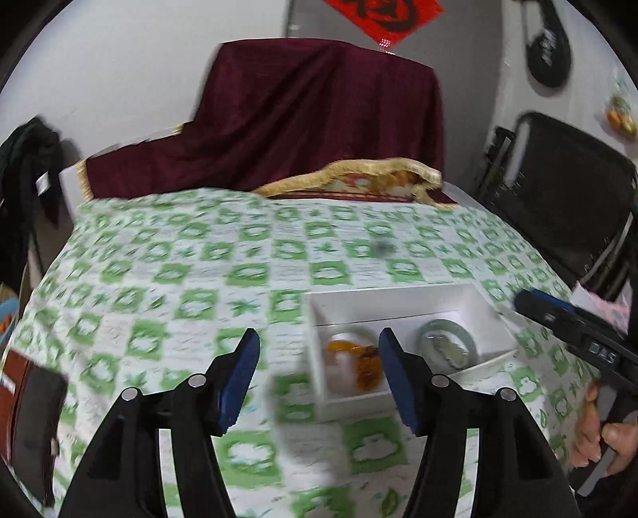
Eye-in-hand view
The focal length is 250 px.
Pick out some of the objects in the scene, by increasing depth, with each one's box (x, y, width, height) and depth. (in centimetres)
white box: [305, 283, 212, 138], 23.2 cm
dark red cloth: [87, 39, 356, 159], 32.1 cm

